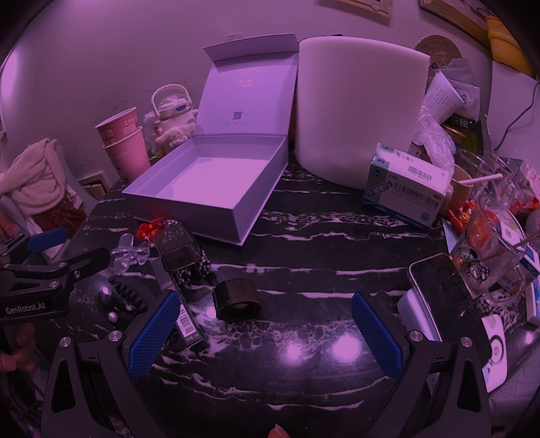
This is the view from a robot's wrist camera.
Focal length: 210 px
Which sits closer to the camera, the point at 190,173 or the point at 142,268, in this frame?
The point at 142,268

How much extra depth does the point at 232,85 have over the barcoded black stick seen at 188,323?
Approx. 21.5cm

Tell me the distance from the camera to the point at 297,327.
Approx. 18.1cm

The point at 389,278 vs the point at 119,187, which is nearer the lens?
The point at 389,278

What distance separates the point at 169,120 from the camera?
Approx. 38.1cm

